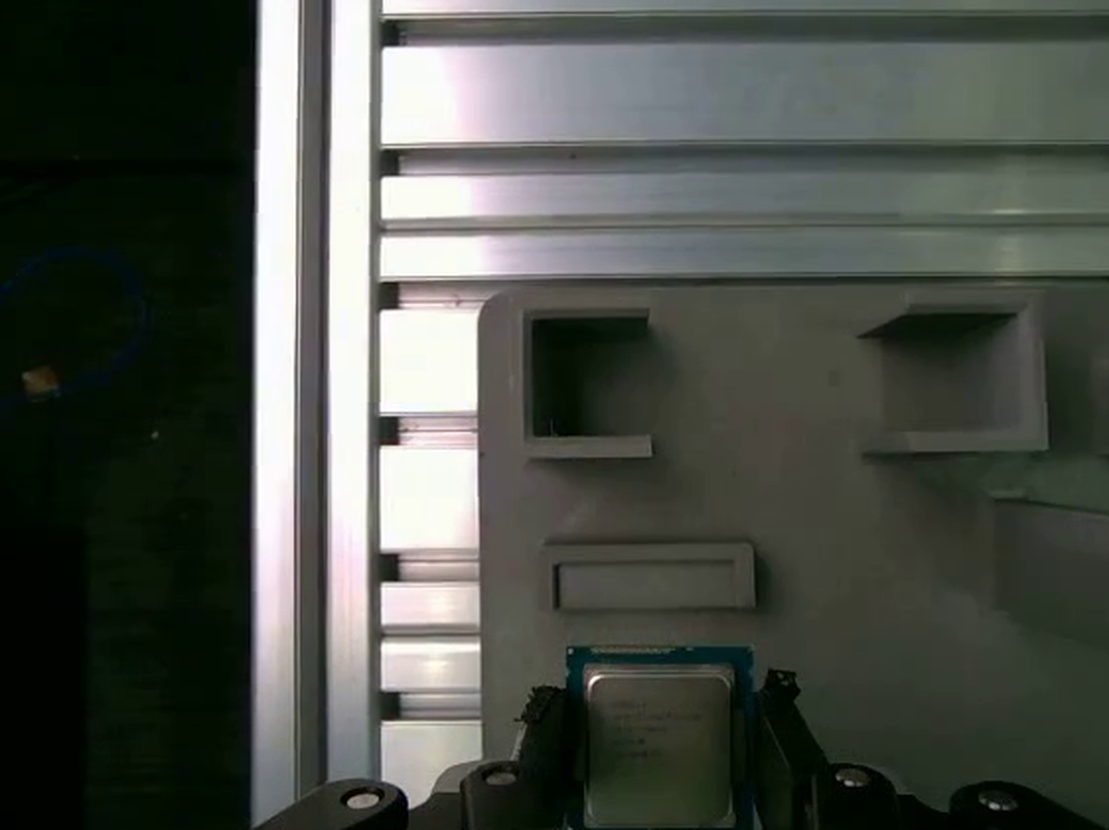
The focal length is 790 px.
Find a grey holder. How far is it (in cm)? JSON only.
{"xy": [963, 351], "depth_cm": 21.3}
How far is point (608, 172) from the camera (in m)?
0.23
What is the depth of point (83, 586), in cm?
107.7
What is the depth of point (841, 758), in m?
0.22
